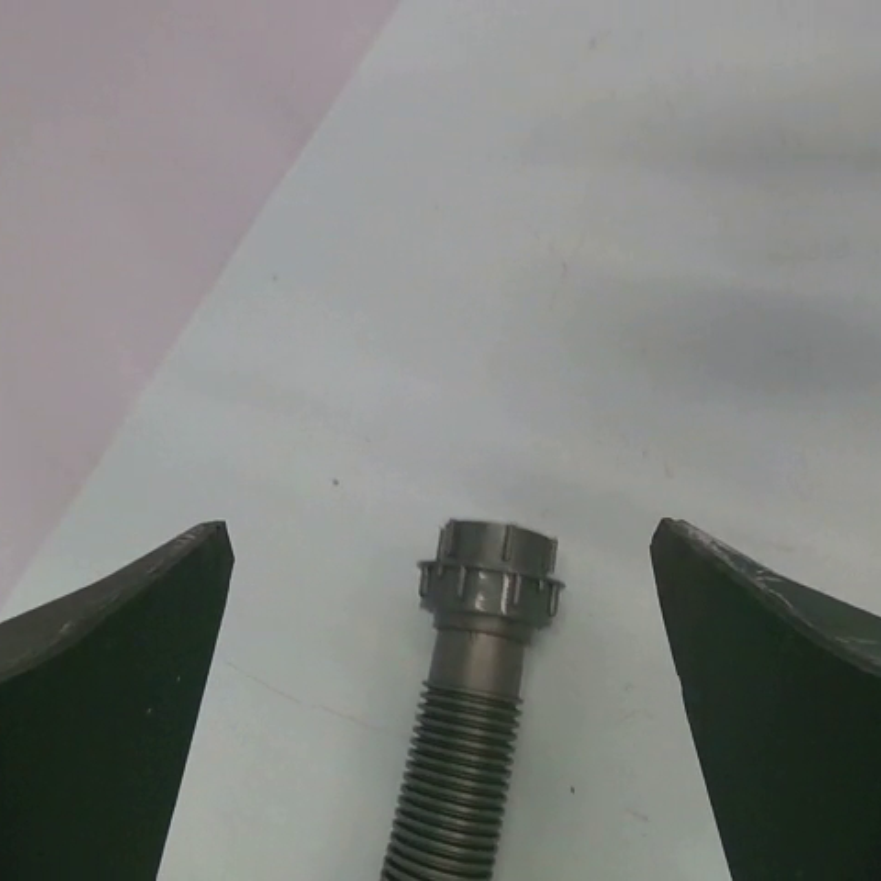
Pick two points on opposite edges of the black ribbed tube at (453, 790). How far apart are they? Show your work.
Physical span ≈ 4.3 cm
Opposite edges: (404, 781), (505, 800)
Span in the image = √((505 - 404)² + (800 - 781)²) = 103 px
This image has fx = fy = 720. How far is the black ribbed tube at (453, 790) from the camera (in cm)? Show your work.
Depth = focal length · physical span / span in the image = 720 · 4.3 / 103 = 30.1 cm
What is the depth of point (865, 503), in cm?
31.2
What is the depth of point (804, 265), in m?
0.376
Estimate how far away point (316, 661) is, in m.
0.391
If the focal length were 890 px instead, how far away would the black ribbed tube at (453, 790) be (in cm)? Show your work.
Depth = focal length · physical span / span in the image = 890 · 4.3 / 103 = 37.2 cm
